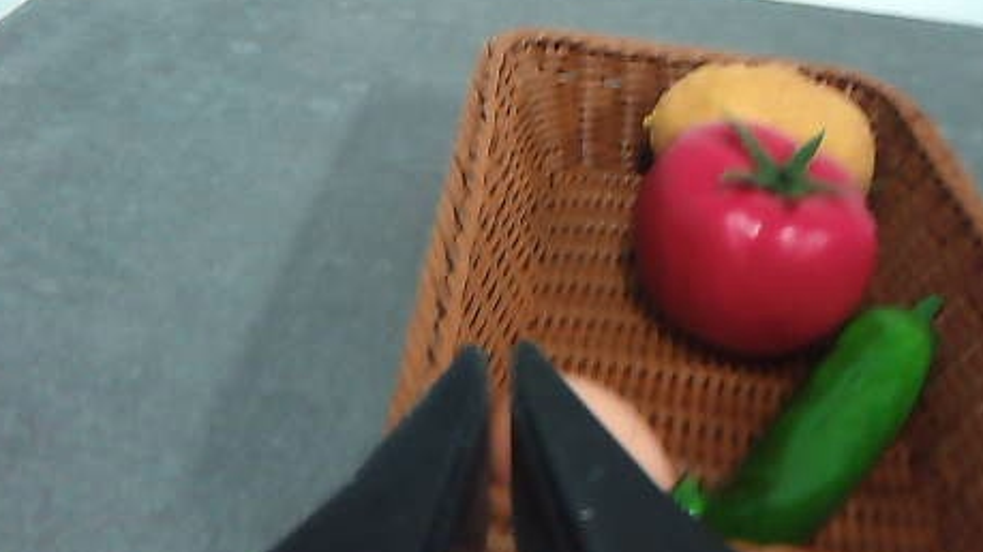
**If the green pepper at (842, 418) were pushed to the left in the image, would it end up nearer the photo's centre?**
yes

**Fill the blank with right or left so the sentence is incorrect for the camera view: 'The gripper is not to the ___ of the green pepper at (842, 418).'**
left

